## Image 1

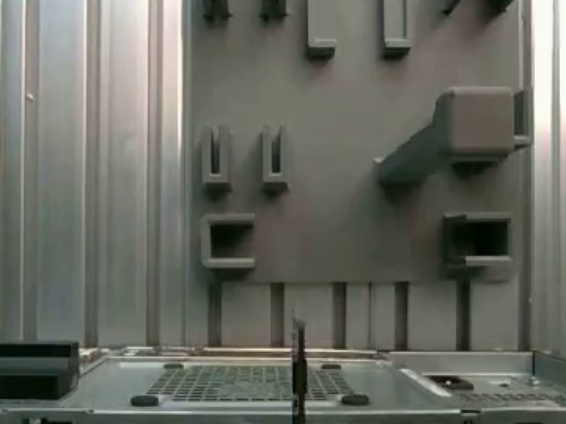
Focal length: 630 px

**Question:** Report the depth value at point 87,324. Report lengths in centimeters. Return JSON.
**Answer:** {"value_cm": 38}

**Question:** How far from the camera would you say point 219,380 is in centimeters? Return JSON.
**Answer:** {"value_cm": 28}

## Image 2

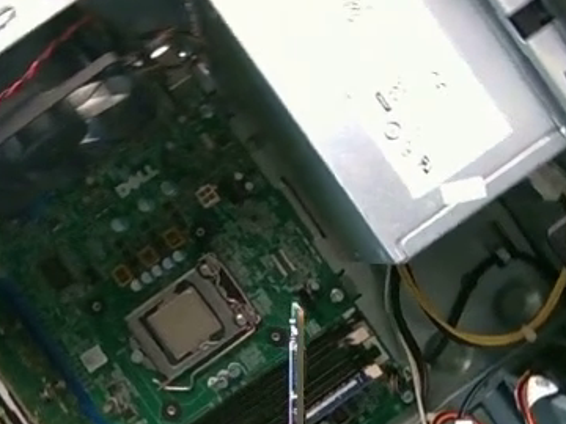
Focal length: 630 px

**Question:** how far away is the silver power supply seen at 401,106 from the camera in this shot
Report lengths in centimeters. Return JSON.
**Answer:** {"value_cm": 23}

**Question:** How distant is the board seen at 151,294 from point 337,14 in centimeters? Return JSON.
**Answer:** {"value_cm": 20}

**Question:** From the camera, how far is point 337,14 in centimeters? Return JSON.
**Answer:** {"value_cm": 23}

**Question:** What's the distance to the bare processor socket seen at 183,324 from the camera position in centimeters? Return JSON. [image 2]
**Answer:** {"value_cm": 35}

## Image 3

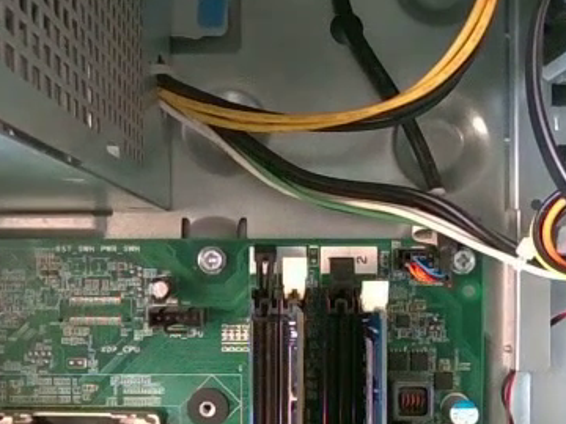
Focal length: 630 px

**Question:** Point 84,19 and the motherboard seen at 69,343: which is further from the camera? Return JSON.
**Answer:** {"value": "motherboard seen at 69,343"}

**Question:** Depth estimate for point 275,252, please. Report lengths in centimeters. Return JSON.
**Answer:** {"value_cm": 18}

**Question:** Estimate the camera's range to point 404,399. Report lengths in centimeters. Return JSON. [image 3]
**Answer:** {"value_cm": 17}

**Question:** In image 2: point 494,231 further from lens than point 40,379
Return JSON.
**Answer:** {"value": true}

